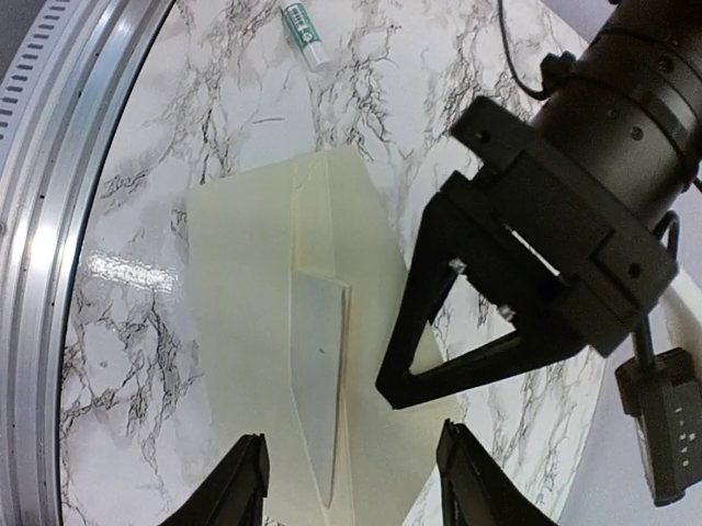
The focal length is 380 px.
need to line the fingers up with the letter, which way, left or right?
left
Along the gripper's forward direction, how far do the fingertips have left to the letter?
roughly 64 millimeters
